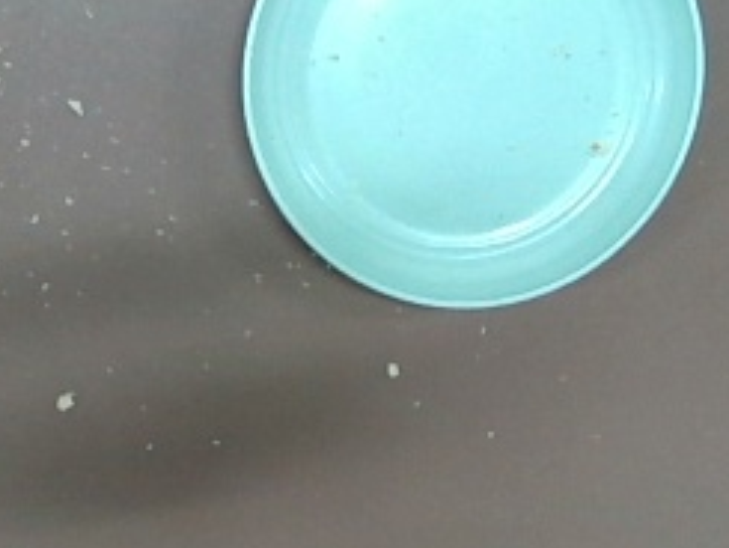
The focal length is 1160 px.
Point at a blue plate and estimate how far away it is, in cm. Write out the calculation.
Position in the image: (477, 58)
Edge pixels: (245, 71), (703, 71)
Size in the image = 703 - 245 = 458 px
Actual size ≈ 19.9 cm
Depth = focal length * actual size / size in the image = 1160 * 19.9 / 458 = 50.4 cm
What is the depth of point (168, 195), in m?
0.513
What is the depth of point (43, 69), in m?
0.498
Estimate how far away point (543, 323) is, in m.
0.537
